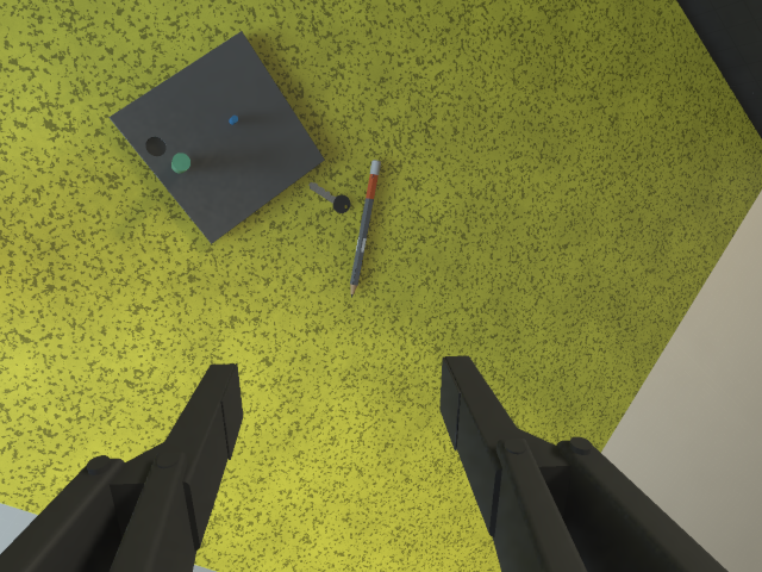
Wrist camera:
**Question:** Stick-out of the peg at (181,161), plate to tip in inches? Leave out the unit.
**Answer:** 2

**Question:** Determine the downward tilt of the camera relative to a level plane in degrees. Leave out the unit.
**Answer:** 63

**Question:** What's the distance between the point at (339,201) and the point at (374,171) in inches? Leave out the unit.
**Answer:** 2

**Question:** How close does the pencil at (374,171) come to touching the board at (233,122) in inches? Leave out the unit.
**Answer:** 2

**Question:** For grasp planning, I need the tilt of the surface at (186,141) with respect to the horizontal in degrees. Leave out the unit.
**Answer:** 0

